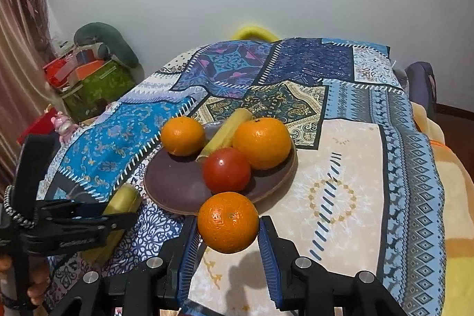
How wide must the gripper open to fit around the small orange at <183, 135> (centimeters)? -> 6.2 cm.
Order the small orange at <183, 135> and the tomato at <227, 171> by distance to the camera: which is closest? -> The tomato.
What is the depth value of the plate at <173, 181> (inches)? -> 10.6 in.
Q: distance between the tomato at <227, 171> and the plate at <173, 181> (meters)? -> 0.097 m.
